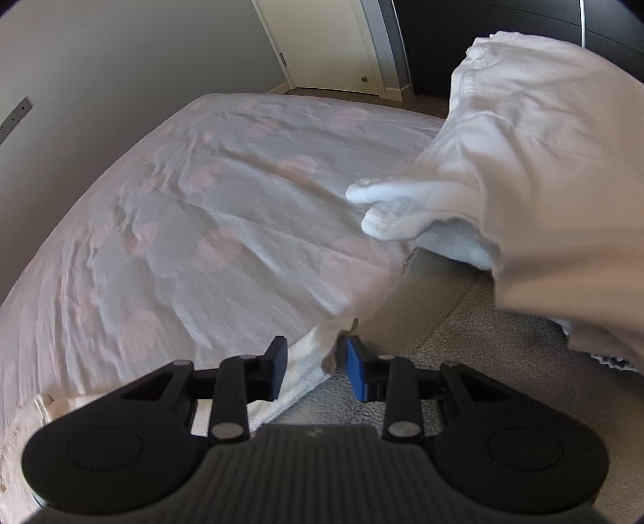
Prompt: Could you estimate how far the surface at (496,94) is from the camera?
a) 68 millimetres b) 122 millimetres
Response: b)

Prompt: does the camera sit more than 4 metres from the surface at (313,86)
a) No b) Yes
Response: a)

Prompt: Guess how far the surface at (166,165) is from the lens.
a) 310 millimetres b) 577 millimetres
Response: b)

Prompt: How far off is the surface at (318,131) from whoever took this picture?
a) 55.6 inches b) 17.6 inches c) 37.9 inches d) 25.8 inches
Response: b)

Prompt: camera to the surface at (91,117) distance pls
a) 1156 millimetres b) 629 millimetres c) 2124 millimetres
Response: a)

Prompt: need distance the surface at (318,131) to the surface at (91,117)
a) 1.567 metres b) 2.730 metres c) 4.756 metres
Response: a)

